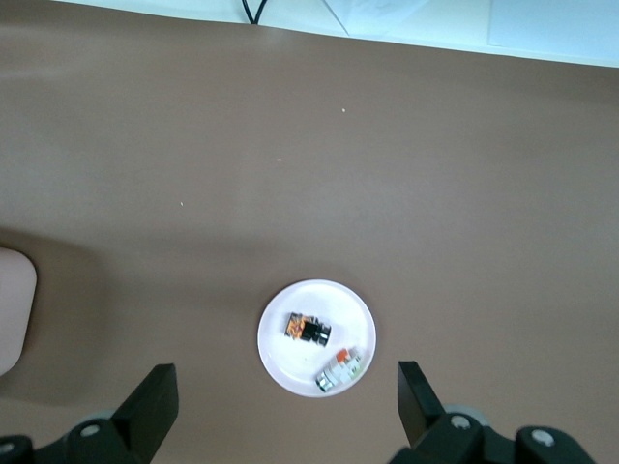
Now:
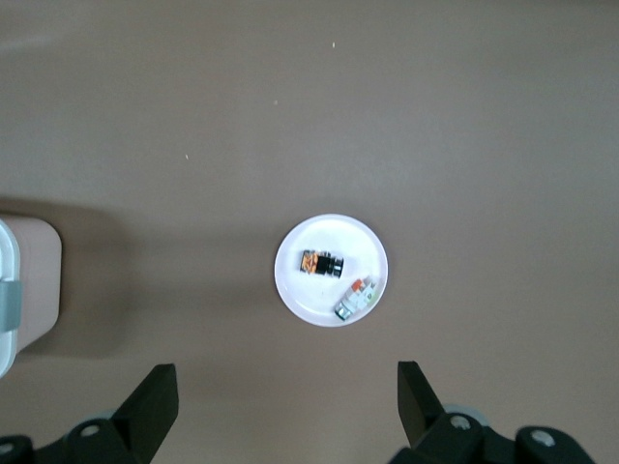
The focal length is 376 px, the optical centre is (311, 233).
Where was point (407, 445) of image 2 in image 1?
on the gripper
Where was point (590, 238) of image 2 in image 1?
[584, 330]
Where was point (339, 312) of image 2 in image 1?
[321, 383]
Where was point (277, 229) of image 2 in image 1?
[265, 288]
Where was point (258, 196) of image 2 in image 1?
[250, 252]
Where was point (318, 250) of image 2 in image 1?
[306, 315]
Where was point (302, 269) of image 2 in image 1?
[287, 333]
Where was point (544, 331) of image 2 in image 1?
[531, 423]
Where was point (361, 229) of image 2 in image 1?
[352, 297]
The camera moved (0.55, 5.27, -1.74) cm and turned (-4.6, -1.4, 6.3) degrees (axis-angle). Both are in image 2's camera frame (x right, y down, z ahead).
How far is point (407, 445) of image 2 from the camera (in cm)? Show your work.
Match in image 1: it moves with the camera, so can't triangulate
Depth ≈ 65.6 cm
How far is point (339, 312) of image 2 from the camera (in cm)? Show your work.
Match in image 1: (321, 383)
Lens distortion: small
Without the rotation = (321, 383) rotated by (4.6, 1.4, -6.3) degrees = (344, 347)
Shift in y = 347 − 312 = 35 px
Pixels from centre = 347 − 233 = 114 px
Depth = (focal length × move down − pixels from centre × move ahead) ÷ shift = (376 × 5.27 − 114 × (-1.74)) ÷ 35 = (1981.52 − (-198.36)) ÷ 35 = 2179.88 ÷ 35 = 62.3 cm
